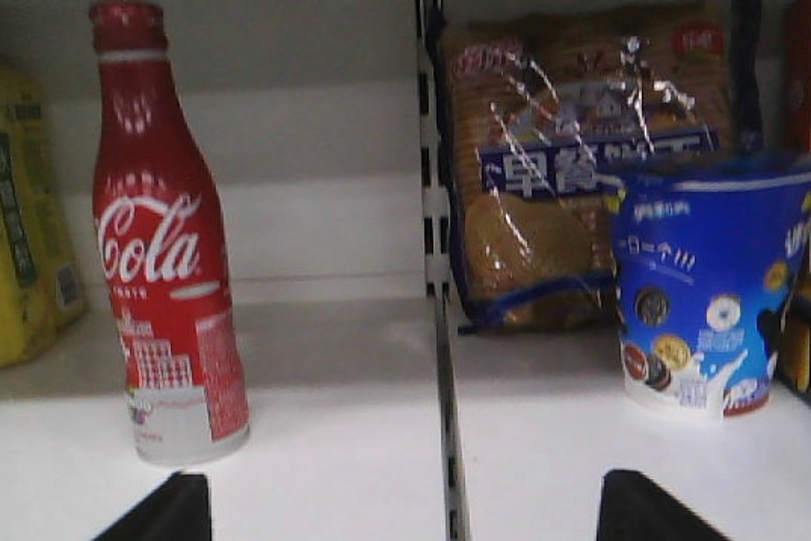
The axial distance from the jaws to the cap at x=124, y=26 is 8.2 in.
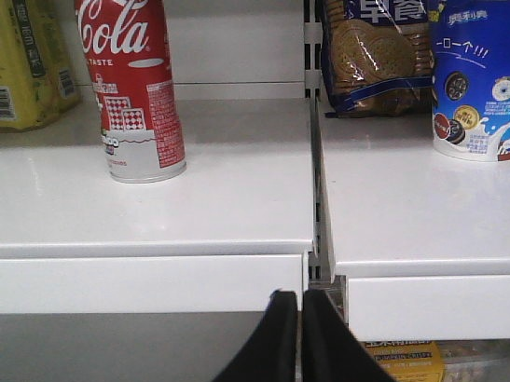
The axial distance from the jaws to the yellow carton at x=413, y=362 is 9.9 in.
